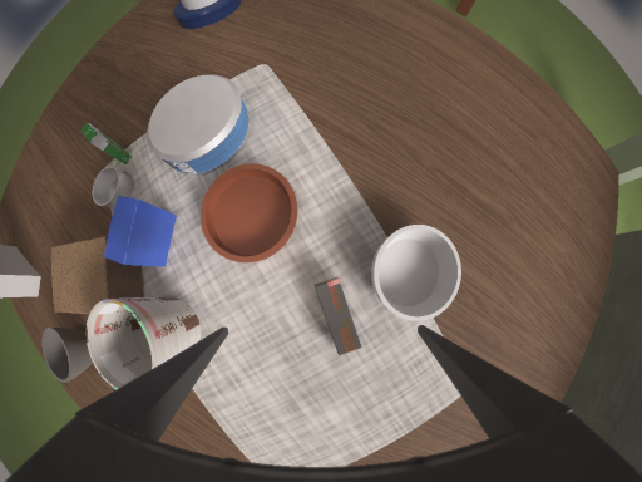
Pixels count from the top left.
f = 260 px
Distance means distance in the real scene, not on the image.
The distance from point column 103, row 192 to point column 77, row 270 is 9cm.
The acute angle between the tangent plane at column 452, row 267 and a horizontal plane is 81°.
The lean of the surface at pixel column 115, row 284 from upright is 0°.
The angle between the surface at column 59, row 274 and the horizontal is 0°.
